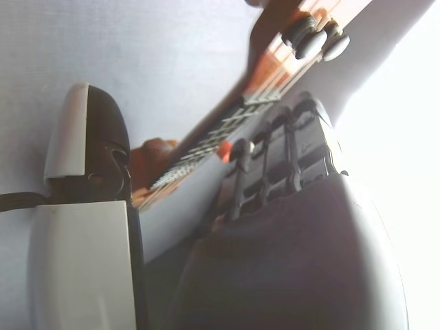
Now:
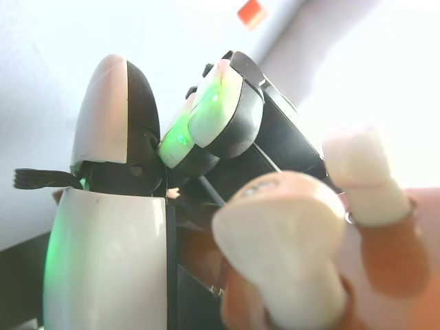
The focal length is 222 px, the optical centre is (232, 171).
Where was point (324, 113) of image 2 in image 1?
[346, 155]
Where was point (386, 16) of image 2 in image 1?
[401, 55]
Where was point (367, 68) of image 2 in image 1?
[388, 107]
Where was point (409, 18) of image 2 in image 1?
[427, 54]
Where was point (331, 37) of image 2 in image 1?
[342, 81]
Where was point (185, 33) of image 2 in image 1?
[195, 105]
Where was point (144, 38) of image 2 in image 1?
[154, 119]
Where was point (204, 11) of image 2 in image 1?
[213, 81]
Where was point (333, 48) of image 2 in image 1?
[346, 92]
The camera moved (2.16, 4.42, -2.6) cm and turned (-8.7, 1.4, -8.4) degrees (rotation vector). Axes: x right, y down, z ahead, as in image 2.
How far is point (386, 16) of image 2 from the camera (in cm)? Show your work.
Same point in image 1: (401, 55)
Lens distortion: small
Corrected for the turn = (401, 55) rotated by (8.7, -1.4, 8.4) degrees = (425, 40)
Parallax in x = 425 - 386 = 39 px
Pixels from centre = 425 - 232 = 193 px
Depth = (focal length · move right - pixels from centre · move ahead) / parallax = (222 · 2.16 - 193 · (-2.6)) / 39 = (479.52 - (-501.8)) / 39 = 981.32 / 39 = 25.2 cm
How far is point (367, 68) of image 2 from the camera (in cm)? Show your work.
Same point in image 1: (388, 107)
Lens distortion: small
Corrected for the turn = (388, 107) rotated by (8.7, -1.4, 8.4) degrees = (398, 95)
Parallax in x = 398 - 367 = 31 px
Pixels from centre = 398 - 232 = 166 px
Depth = (focal length · move right - pixels from centre · move ahead) / parallax = (222 · 2.16 - 166 · (-2.6)) / 31 = (479.52 - (-431.6)) / 31 = 911.12 / 31 = 29.4 cm
